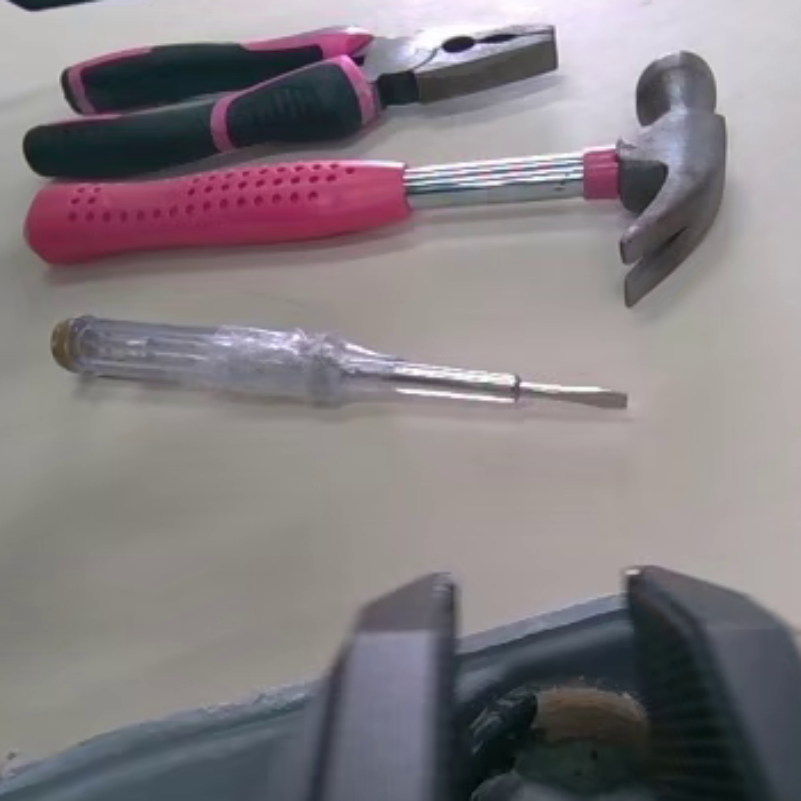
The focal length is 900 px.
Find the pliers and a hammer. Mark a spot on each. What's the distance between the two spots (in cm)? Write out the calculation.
Pliers: pixel (316, 85), depth ~ 25.2 cm
Hammer: pixel (667, 175), depth ~ 20.9 cm
Gap in the image plane ~ 9.8 cm
Depth gap = 25.2 - 20.9 = 4.3 cm
Total distance = sqrt(gap in the image plane**2 + depth gap**2) = sqrt(9.8**2 + 4.3**2) = 10.7 cm
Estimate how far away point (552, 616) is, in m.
0.137
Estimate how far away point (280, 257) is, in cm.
24.1
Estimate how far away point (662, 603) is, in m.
0.086
